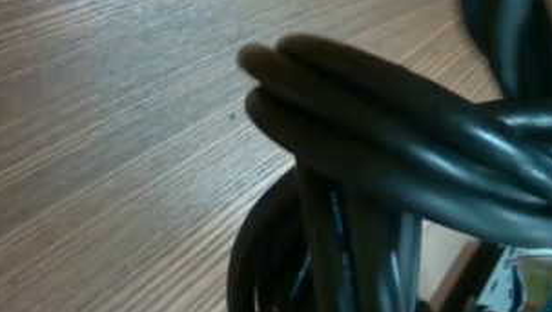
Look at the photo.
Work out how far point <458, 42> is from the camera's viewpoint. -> About 476 mm.
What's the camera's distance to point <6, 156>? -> About 213 mm.
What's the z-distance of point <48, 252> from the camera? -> About 228 mm.
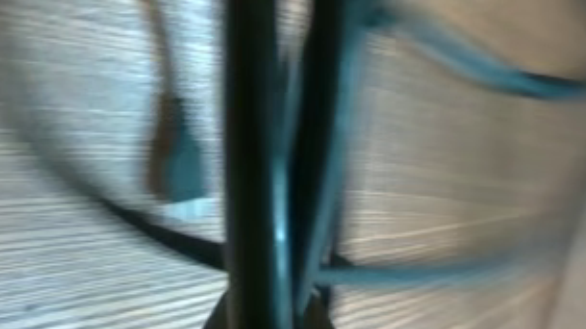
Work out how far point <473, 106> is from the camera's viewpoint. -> About 484 mm.
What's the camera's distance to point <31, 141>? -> About 210 mm.
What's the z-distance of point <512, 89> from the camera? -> About 538 mm.
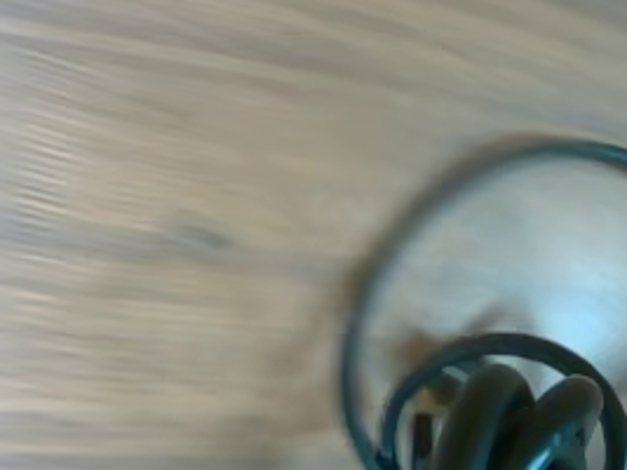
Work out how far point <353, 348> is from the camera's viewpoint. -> About 236 mm.
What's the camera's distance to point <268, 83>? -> About 227 mm.
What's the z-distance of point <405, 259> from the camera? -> About 241 mm.
